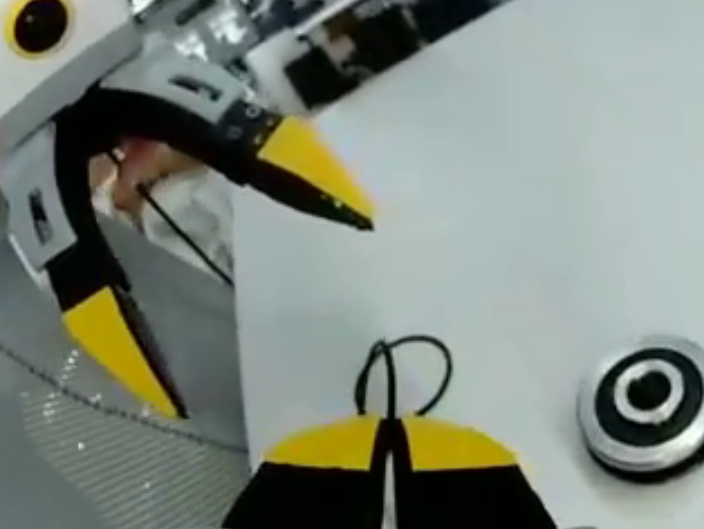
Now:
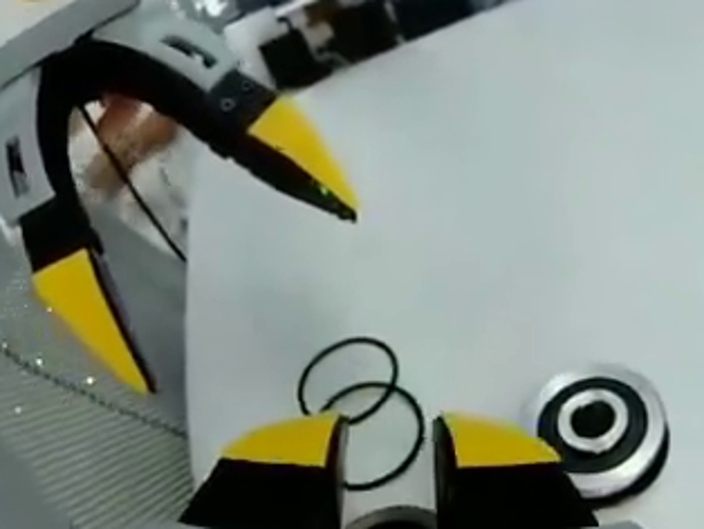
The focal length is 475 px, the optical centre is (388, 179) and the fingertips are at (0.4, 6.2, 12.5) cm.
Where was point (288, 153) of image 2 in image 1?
[299, 172]
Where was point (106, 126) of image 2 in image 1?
[131, 167]
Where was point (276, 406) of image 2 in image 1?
[332, 409]
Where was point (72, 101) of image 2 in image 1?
[90, 149]
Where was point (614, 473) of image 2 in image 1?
[673, 444]
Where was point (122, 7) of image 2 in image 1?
[125, 55]
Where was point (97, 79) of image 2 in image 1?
[112, 125]
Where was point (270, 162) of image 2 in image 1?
[284, 183]
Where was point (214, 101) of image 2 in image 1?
[221, 132]
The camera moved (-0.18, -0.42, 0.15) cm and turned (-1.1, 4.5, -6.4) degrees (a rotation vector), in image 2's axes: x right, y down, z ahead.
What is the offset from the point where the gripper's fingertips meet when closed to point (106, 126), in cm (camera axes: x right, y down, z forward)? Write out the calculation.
Match in image 1: (131, 167)
Lens distortion: too large to triangulate
Depth by eye ≈ 19.5 cm
Right of the camera ≈ -13.3 cm
Down from the camera ≈ -2.5 cm
From the fingertips = (right, down, depth) − fingertips = (-13.3, -2.5, 19.5) − (0.4, 6.2, 12.5) = (-13.7, -8.7, 7.0) cm
Between the fingers? no
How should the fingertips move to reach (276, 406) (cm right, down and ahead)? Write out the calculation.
Match in image 1: (332, 409)
Lens distortion: too large to triangulate
Depth by eye ≈ 17.7 cm
Right of the camera ≈ -4.6 cm
Down from the camera ≈ 9.4 cm
From the fingertips = (right, down, depth) − fingertips = (-4.6, 9.4, 17.7) − (0.4, 6.2, 12.5) = (-5.0, 3.2, 5.2) cm
Between the fingers? no
